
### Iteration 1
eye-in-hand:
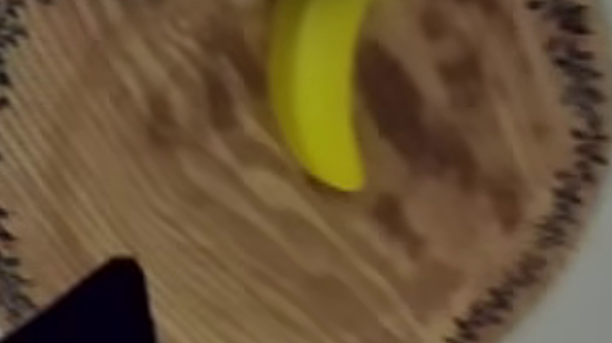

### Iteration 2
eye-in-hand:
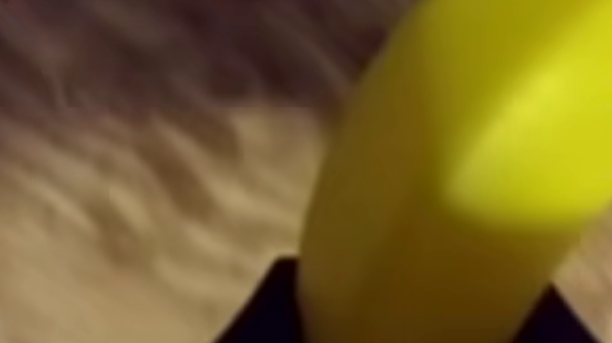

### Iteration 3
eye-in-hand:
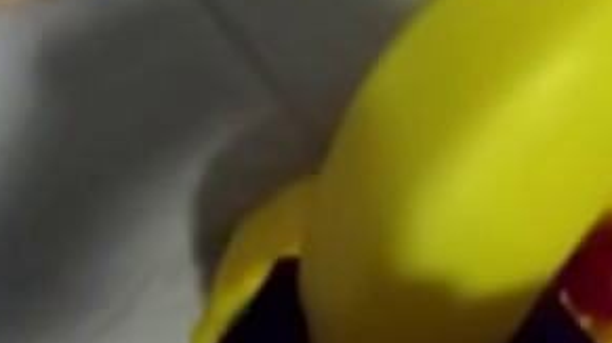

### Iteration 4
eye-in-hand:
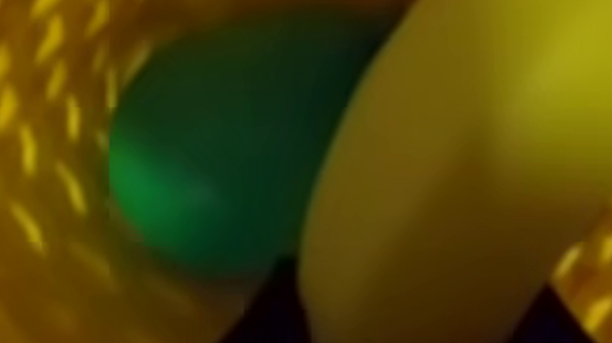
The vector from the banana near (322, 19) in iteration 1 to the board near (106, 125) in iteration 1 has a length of 9.8 cm.
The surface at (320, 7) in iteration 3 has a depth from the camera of 30.8 cm.
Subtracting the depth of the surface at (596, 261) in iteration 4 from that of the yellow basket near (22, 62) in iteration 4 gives -4.8 cm.
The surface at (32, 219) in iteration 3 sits 31.4 cm from the camera.
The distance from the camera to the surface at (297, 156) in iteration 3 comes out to 32.4 cm.
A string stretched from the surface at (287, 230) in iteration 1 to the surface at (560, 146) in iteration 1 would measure 13.0 cm.
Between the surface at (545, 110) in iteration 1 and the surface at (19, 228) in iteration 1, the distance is 23.3 cm.
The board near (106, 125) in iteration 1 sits 31.5 cm from the camera.
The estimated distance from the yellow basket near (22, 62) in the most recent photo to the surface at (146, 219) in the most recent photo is 5.3 cm.
